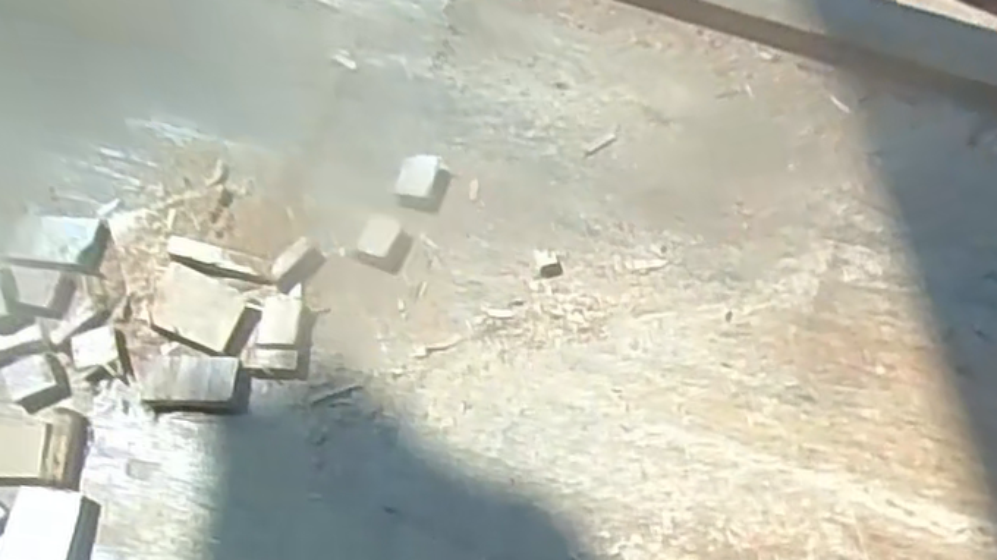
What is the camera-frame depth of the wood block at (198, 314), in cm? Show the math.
Edges: (154, 290), (252, 330)
Real size across the line of sight ≈ 3.8 cm
Size in the image = √((252 - 154)² + (330 - 290)²) = 106 px
Focal length ≈ 950 px
Distance = focal length × real size / size in the image = 950 × 3.8 / 106 = 34.1 cm
